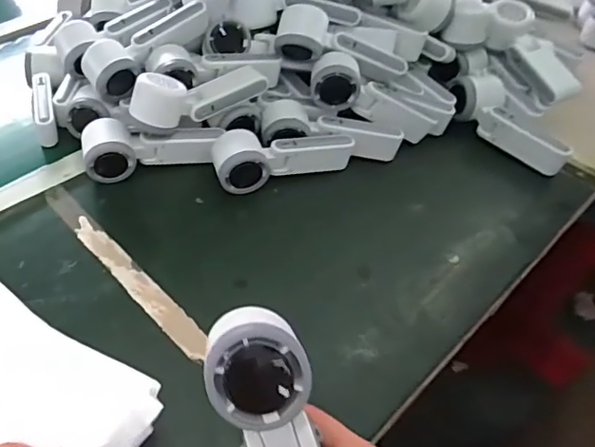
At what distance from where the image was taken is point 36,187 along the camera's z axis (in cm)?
56.4

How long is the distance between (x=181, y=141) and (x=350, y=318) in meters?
0.266

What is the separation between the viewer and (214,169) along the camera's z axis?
24.35 inches

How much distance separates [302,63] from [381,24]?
0.127 metres

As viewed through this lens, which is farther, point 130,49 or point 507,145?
point 507,145

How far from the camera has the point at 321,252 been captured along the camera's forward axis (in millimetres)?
603

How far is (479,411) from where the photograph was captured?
1.292m

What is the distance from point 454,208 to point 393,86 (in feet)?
0.615

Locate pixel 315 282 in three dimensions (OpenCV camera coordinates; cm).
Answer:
(1.4, 5.9, 57.1)

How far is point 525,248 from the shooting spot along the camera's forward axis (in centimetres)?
65.1

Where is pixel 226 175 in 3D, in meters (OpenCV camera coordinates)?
(-0.081, -0.054, 0.598)

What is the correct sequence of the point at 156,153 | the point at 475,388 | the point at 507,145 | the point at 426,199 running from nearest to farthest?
the point at 156,153 → the point at 426,199 → the point at 507,145 → the point at 475,388

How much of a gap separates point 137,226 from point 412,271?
0.295 metres

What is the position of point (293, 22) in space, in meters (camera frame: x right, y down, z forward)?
(-0.008, -0.246, 0.662)

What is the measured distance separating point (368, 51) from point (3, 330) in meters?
0.525

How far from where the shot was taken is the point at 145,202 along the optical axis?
589 millimetres

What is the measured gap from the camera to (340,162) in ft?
2.222

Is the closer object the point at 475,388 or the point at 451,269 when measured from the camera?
the point at 451,269

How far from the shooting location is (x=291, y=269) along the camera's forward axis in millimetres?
568

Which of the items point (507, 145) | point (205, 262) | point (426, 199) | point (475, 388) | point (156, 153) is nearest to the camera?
point (205, 262)

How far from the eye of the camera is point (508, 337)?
127.0 centimetres

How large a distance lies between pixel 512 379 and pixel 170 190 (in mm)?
948

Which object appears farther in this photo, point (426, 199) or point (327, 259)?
point (426, 199)
